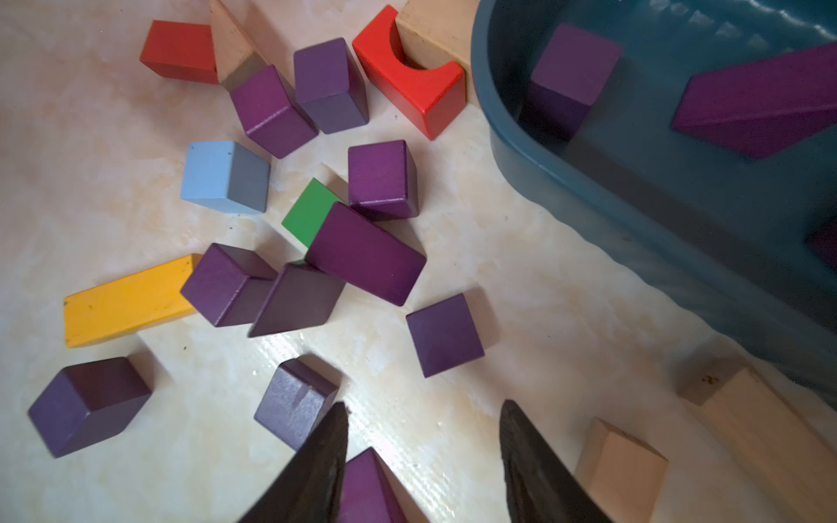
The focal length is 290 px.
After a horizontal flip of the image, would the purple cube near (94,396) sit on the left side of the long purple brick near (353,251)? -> No
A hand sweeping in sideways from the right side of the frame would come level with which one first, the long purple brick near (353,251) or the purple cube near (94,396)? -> The long purple brick
